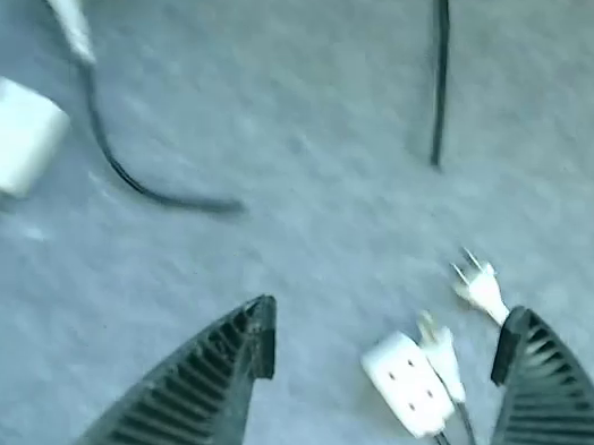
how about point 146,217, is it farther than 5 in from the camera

yes

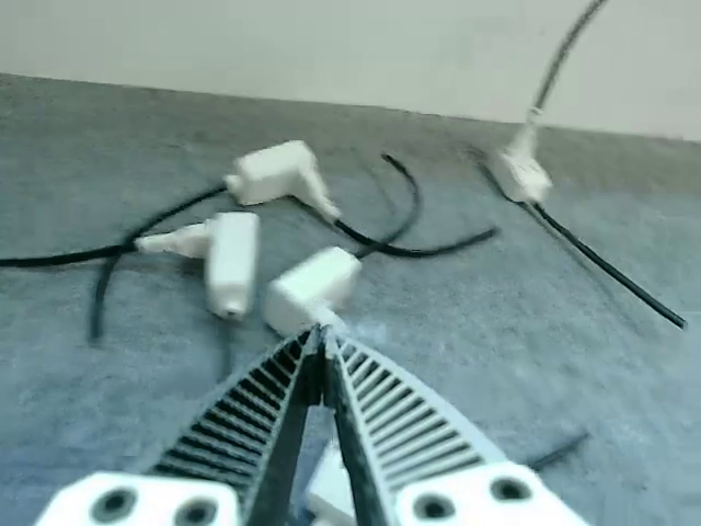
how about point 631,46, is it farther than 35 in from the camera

no

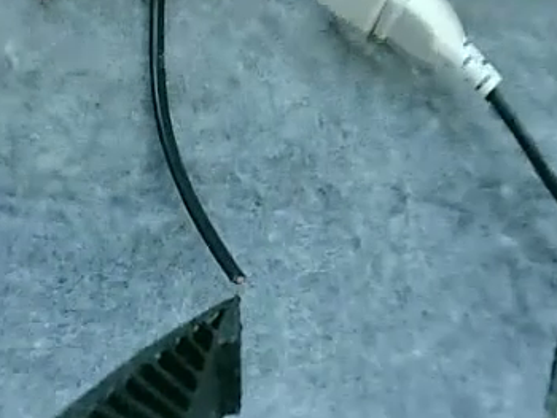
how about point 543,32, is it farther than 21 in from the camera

no

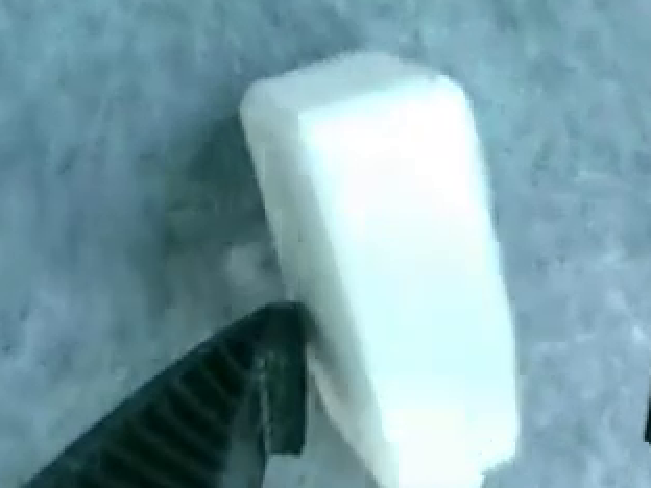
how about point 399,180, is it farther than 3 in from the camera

yes

